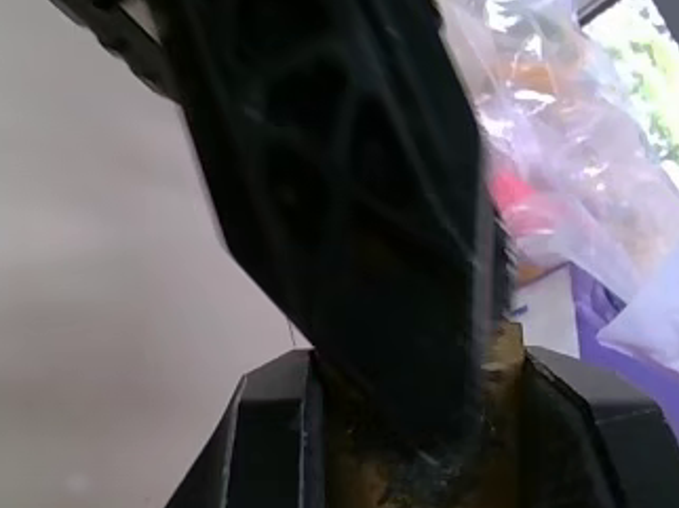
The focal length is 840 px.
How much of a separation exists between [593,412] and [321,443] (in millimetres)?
25

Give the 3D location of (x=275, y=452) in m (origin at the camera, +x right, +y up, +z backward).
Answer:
(-0.005, -0.017, -0.070)

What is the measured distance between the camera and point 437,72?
0.279ft

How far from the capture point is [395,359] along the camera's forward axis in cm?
8.4

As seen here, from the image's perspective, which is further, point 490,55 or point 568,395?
point 490,55

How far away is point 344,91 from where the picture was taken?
0.08 metres

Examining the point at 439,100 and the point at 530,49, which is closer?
the point at 439,100

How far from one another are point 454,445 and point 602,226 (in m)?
0.32

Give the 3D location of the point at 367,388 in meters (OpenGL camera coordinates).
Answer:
(0.003, -0.014, -0.085)

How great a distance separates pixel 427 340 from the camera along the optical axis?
0.08m

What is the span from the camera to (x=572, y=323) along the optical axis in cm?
36.4

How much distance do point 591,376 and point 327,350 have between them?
2.7cm

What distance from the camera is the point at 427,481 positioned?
86 mm

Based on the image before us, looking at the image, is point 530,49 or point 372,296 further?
point 530,49

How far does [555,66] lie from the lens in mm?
509

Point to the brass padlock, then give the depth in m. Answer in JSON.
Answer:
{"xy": [416, 466], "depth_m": 0.086}

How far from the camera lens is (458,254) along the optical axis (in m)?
0.08
